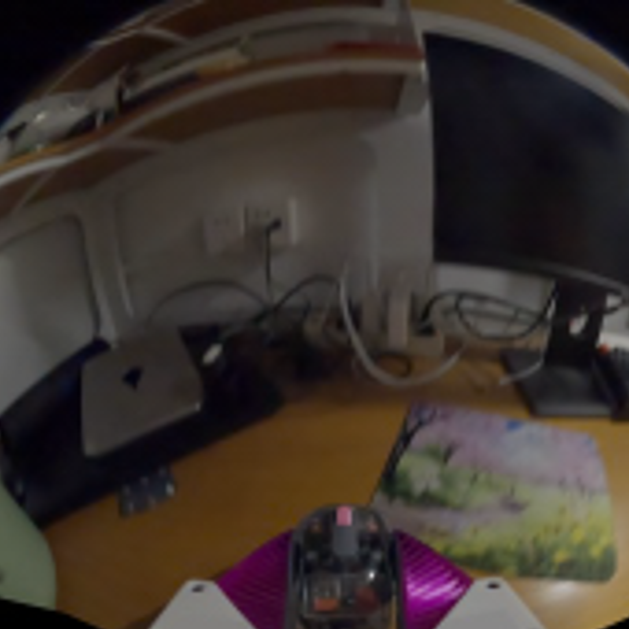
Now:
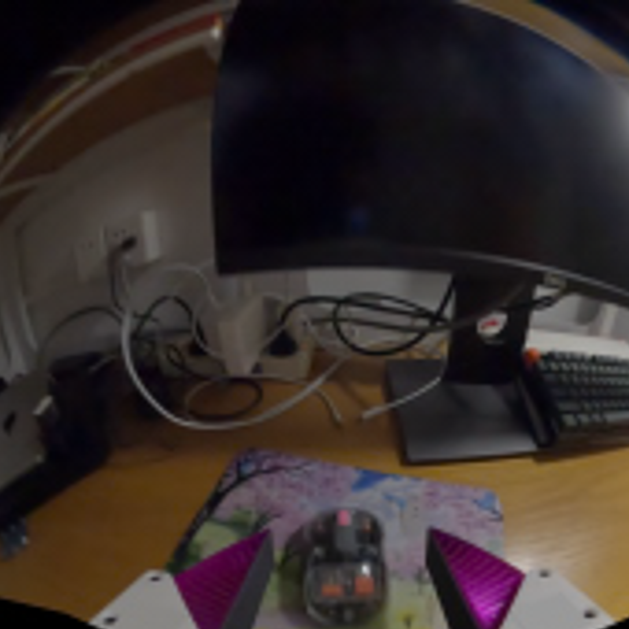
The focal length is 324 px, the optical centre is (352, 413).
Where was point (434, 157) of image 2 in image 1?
[567, 210]
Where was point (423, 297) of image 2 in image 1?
[518, 300]
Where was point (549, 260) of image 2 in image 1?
[623, 282]
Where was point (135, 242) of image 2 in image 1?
[280, 224]
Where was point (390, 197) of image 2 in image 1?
[544, 233]
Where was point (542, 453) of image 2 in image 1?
[614, 417]
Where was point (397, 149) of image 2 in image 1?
[549, 202]
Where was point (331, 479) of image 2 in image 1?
[489, 423]
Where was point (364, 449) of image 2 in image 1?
[504, 406]
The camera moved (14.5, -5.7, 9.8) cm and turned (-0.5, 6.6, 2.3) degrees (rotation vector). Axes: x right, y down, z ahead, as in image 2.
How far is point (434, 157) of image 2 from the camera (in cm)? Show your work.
Same point in image 1: (567, 210)
Lens distortion: too large to triangulate
Estimated depth ≈ 16.9 cm
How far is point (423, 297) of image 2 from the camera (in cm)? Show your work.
Same point in image 1: (518, 300)
Lens distortion: too large to triangulate
Estimated depth ≈ 51.1 cm
